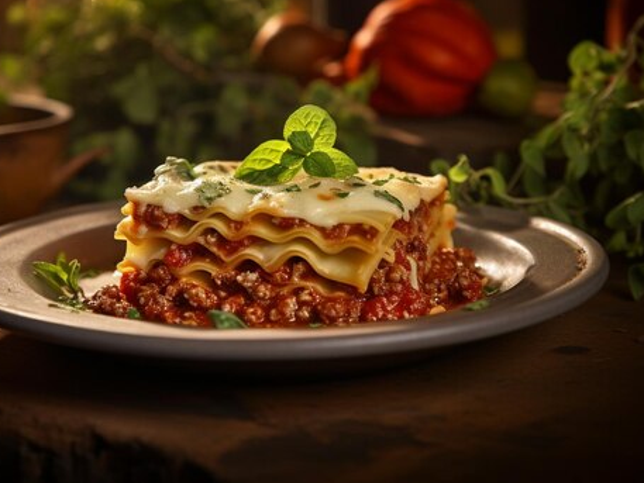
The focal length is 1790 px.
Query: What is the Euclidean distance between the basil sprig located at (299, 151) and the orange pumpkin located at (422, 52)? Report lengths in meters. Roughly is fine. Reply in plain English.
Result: Roughly 0.40m.
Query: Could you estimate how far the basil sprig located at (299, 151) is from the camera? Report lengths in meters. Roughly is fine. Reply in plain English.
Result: Roughly 0.77m from the viewpoint.
